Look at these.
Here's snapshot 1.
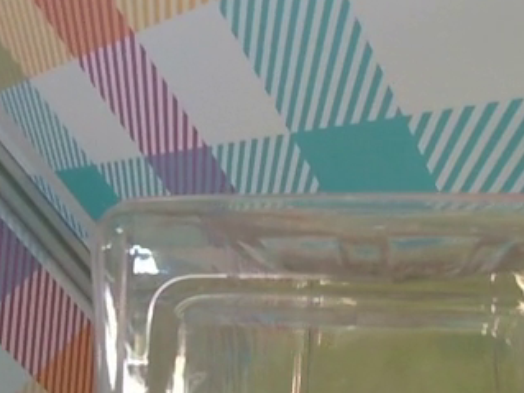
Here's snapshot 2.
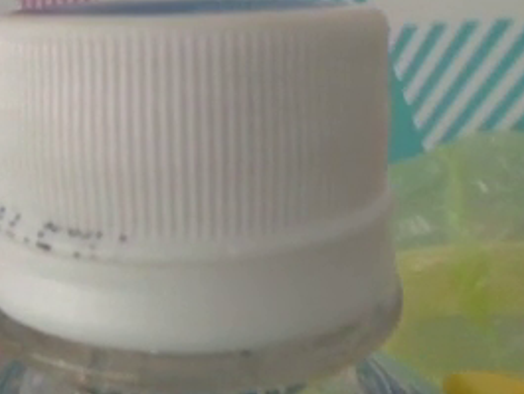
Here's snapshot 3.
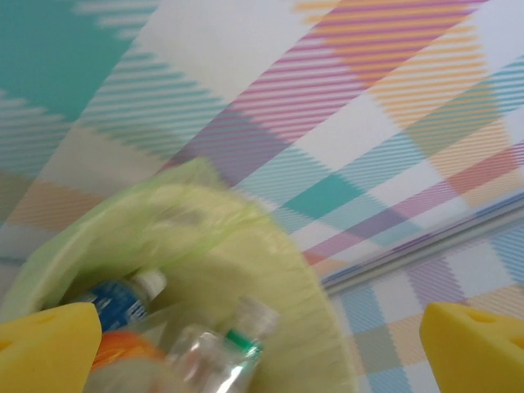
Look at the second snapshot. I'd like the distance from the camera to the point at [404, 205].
The point at [404, 205] sits about 0.257 m away.
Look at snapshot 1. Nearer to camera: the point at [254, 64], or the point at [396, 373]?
The nearer one is the point at [396, 373].
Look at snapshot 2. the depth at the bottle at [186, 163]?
Around 0.061 m.
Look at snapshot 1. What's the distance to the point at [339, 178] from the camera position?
Close to 0.395 m.
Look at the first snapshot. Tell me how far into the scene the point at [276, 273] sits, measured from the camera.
I'd estimate 0.076 m.
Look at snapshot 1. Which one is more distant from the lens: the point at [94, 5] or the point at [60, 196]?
The point at [60, 196] is farther.
